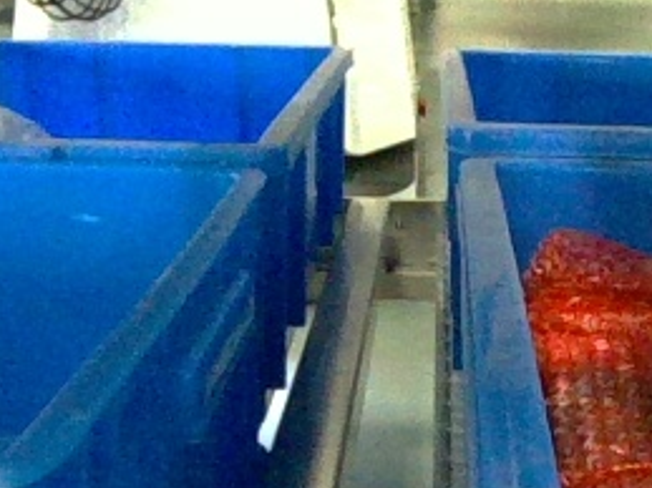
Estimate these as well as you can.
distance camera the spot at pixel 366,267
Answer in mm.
The spot at pixel 366,267 sits about 808 mm away.
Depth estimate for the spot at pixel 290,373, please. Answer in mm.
639 mm.
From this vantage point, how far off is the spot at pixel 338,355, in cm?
64.2 cm or so.
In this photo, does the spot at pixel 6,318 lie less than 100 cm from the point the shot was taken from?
yes
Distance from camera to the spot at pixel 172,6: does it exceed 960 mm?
yes
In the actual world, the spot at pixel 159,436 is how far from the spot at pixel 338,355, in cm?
Roughly 32.9 cm in a straight line.
